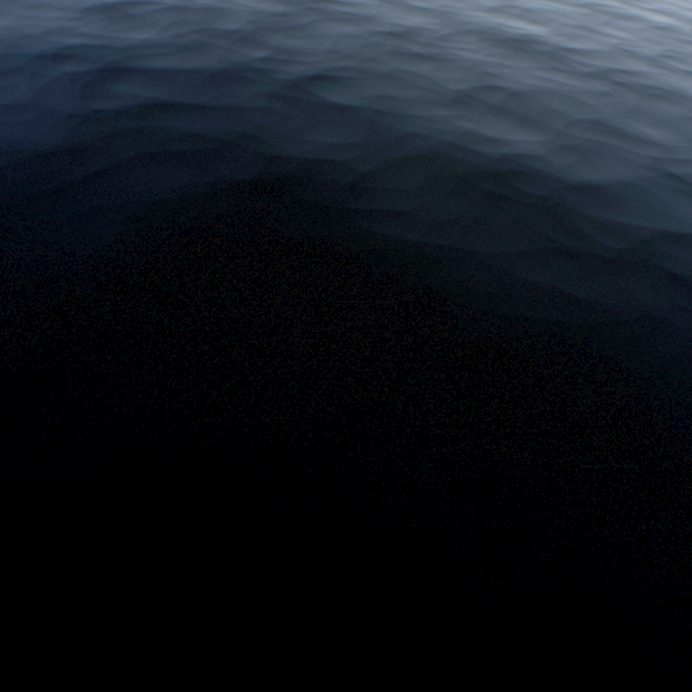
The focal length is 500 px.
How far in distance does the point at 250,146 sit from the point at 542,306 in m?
12.1

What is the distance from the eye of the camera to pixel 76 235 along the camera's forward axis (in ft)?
46.8

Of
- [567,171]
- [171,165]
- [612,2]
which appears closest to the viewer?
[171,165]

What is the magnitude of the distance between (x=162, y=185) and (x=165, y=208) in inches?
53.1

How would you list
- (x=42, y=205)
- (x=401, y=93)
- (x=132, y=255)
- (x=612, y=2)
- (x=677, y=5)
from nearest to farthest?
(x=132, y=255)
(x=42, y=205)
(x=401, y=93)
(x=612, y=2)
(x=677, y=5)

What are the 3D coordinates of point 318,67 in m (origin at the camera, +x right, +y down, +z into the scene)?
(-1.35, -14.32, 24.71)

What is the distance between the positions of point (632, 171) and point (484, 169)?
7327 mm

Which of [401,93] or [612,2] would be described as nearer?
[401,93]

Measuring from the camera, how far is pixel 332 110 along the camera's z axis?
70.7 feet

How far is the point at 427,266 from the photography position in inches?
590

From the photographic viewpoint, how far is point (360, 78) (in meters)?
24.4

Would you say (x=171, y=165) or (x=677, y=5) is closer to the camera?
(x=171, y=165)

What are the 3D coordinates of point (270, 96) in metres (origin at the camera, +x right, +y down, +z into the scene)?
(-3.30, -11.16, 21.72)

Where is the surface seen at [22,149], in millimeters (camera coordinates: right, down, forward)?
(-10638, -6572, 16780)

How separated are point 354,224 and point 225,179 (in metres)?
4.79

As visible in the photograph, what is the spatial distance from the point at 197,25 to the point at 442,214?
64.8 feet

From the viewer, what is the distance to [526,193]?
61.0ft

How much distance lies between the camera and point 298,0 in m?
32.1

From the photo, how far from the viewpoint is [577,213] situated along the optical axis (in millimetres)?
18016

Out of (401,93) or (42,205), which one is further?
(401,93)

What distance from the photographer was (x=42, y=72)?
815 inches

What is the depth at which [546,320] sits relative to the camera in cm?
1393

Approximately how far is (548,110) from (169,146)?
18782mm
